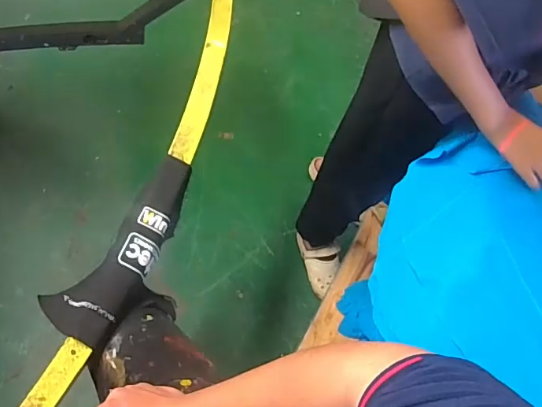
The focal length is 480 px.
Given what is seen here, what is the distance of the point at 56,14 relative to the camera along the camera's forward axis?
67.93 inches

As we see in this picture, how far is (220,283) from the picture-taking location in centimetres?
138.6

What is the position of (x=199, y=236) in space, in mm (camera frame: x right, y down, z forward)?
(-211, 97, 1416)

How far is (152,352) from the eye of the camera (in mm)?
608

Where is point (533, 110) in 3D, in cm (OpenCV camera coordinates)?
(45.0, -17.0, 73.0)

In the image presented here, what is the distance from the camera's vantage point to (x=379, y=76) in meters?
0.78

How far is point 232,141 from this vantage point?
1602mm

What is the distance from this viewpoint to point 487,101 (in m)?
0.58

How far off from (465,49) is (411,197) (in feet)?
0.80

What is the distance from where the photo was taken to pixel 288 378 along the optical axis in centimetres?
42.4

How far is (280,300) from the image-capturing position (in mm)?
1428

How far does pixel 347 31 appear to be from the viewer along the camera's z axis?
6.454 feet

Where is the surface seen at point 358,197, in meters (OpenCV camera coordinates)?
(0.184, -0.014, 1.007)

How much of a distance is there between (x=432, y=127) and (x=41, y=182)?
115.8cm
